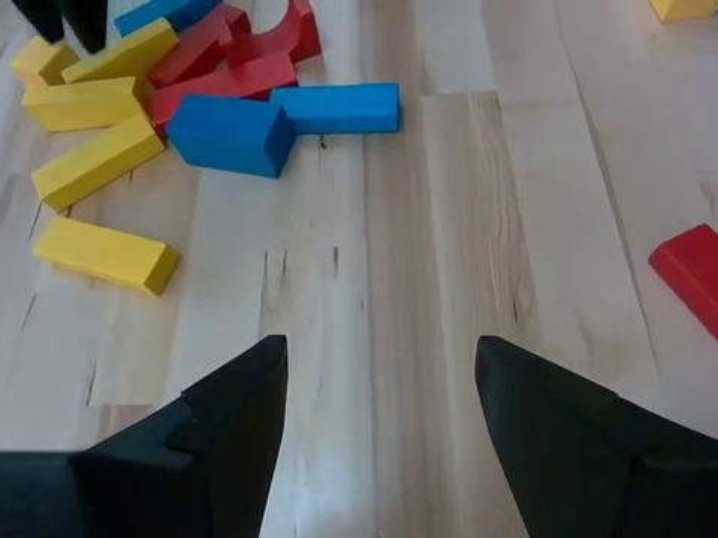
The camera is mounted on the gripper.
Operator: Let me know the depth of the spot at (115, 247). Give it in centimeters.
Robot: About 24.7 centimeters
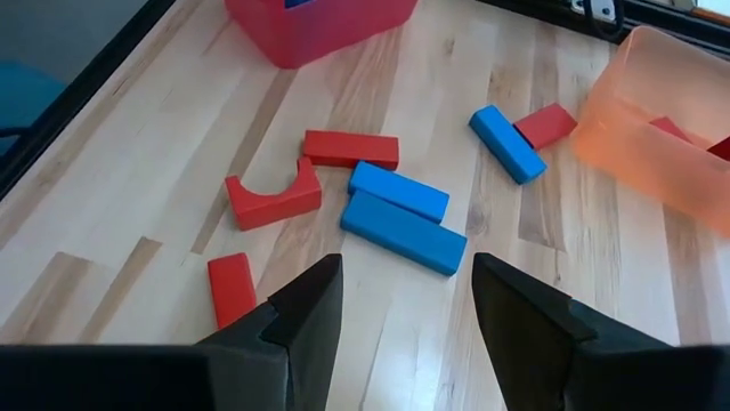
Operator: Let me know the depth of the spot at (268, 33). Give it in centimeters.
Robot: About 30.7 centimeters
